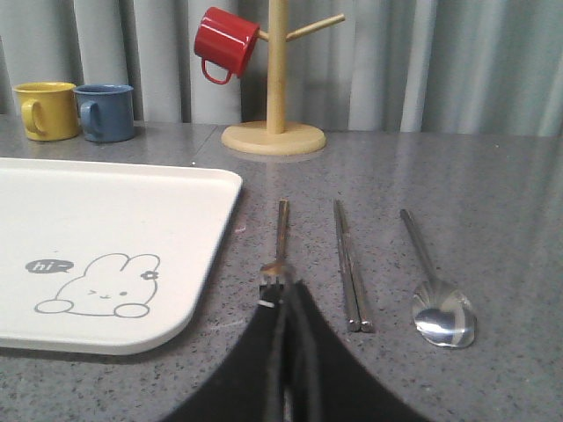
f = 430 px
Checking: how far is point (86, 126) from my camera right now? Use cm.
56.9 centimeters
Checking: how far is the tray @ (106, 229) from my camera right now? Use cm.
35.3 centimeters
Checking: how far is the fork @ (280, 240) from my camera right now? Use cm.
34.5 centimeters
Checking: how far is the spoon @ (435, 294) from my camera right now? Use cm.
28.2 centimeters
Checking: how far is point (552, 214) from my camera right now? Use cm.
41.3 centimeters
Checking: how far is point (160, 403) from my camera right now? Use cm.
20.1 centimeters
